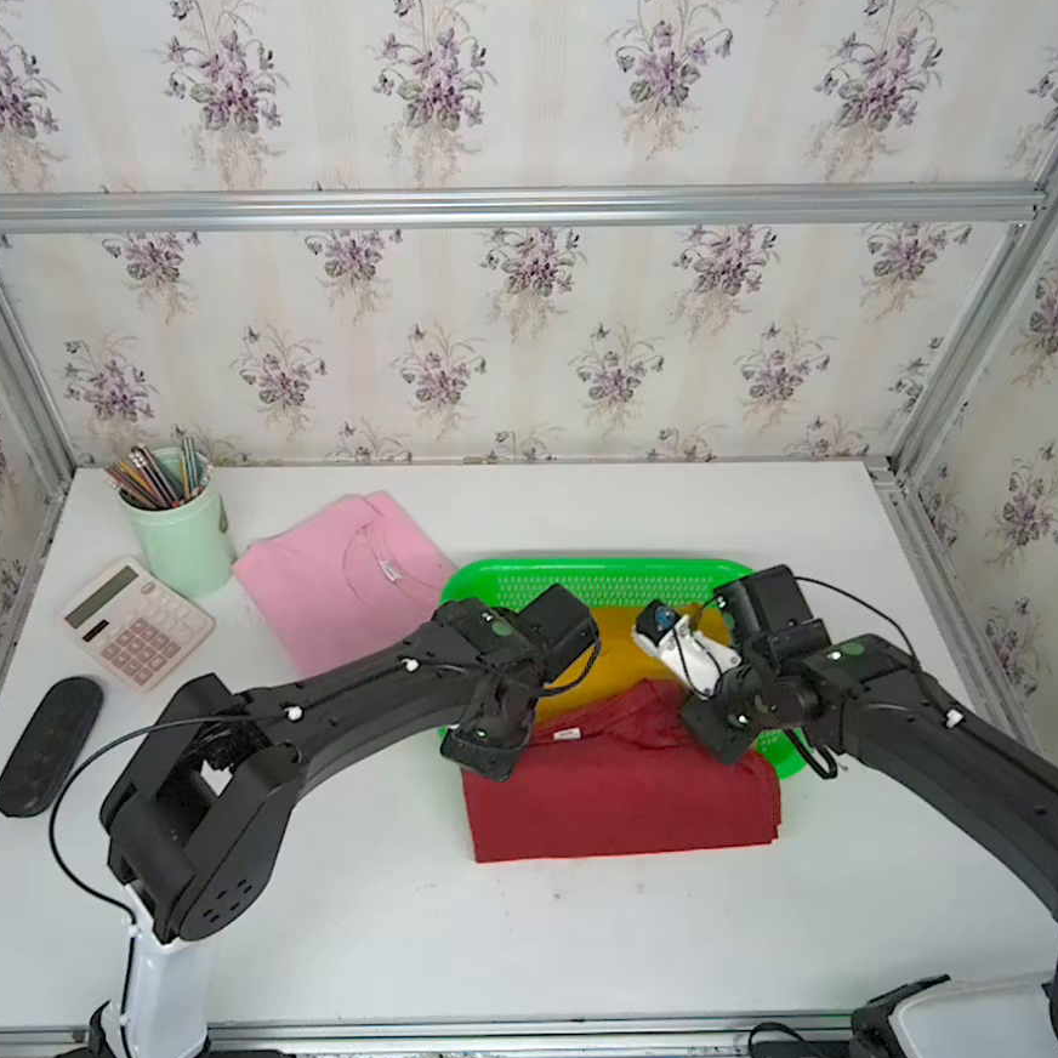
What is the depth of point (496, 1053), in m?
0.782
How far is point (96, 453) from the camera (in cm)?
125.3
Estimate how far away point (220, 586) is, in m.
1.099
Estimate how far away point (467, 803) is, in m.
0.844
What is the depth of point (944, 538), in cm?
120.6
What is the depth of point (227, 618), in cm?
107.3
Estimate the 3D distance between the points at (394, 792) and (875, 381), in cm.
82.7
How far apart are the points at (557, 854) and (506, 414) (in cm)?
60.5
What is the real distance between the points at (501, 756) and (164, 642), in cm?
45.4
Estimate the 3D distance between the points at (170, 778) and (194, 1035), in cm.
25.8
